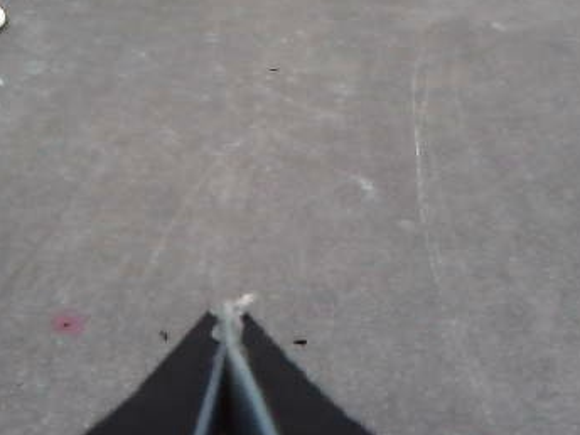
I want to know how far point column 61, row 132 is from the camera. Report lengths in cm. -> 39.4
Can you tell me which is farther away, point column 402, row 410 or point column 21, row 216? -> point column 21, row 216
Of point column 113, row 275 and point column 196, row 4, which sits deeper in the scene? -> point column 196, row 4
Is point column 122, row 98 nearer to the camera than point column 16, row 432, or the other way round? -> point column 16, row 432
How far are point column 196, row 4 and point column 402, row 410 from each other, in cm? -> 38.7
